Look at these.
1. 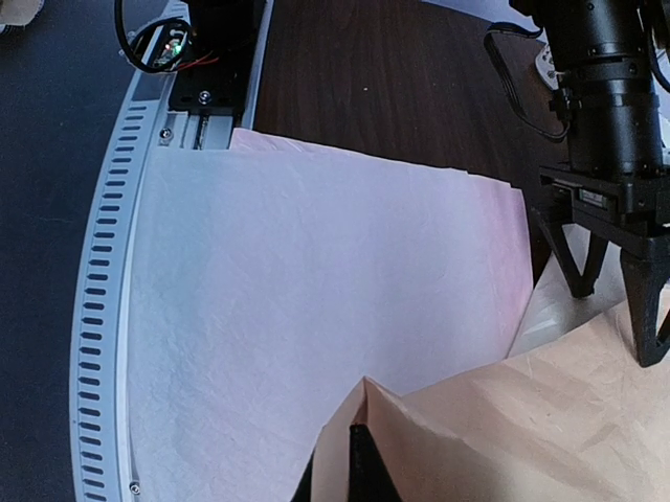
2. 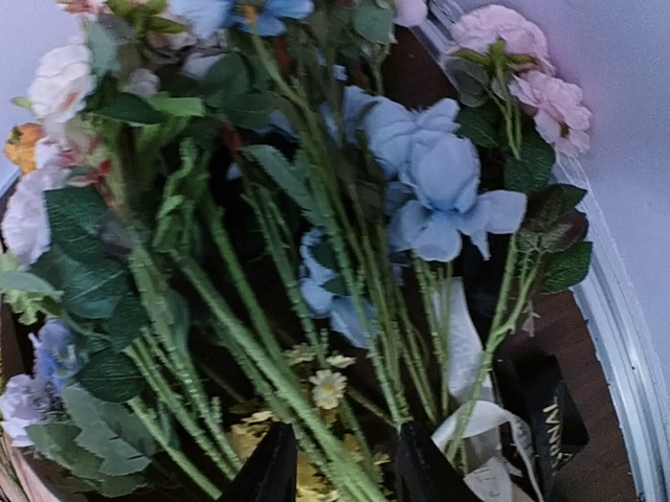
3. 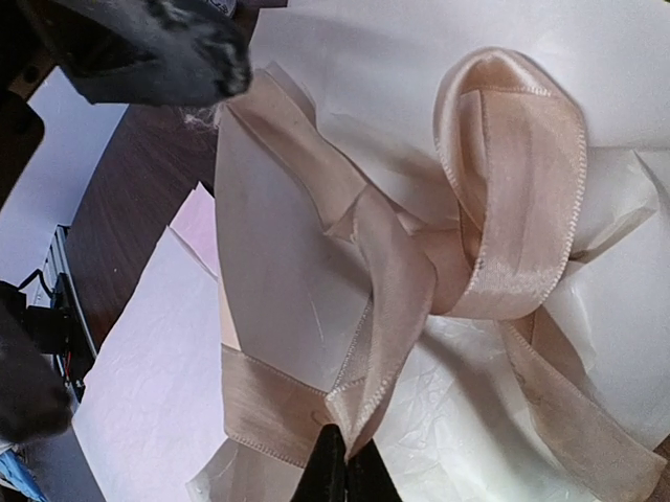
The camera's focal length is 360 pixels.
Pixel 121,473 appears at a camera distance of 25.1 cm.
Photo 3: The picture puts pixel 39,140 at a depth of 8.5 cm.
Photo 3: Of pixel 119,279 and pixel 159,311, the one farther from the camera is pixel 119,279.
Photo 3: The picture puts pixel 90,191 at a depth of 42.6 cm.
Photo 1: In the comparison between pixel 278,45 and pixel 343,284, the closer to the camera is pixel 343,284.
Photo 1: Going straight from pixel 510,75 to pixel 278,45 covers 29.2 cm.
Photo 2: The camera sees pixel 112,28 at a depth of 13.0 cm.
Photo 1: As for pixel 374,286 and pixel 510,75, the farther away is pixel 510,75.
